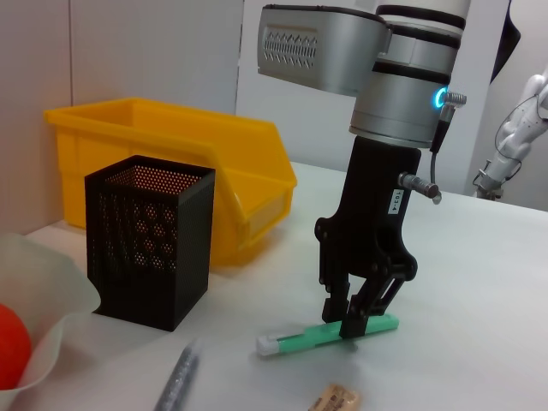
Point (25, 31) is how far from the camera?
a. 357 cm
b. 92 cm
c. 182 cm
d. 47 cm
d. 47 cm
Tell me how far into the scene point (253, 149) sits, measured from the camera.
a. 271 cm
b. 57 cm
c. 124 cm
b. 57 cm
Estimate the distance between the camera and point (342, 138).
a. 88 cm
b. 189 cm
c. 405 cm
a. 88 cm
How far does point (166, 127) lie from the point of view of this shot?
a. 60 cm
b. 131 cm
a. 60 cm
Calculate the distance from point (354, 257) to point (539, 66).
a. 480 cm
b. 244 cm
b. 244 cm
what depth is point (539, 66) at
a. 239 cm
b. 156 cm
a. 239 cm
Which is further into the scene, point (511, 72) or point (354, 257)?
a. point (354, 257)
b. point (511, 72)
b. point (511, 72)
What is the Euclidean distance between point (342, 138) and point (166, 127)?
a. 37 cm
b. 62 cm
c. 103 cm
a. 37 cm
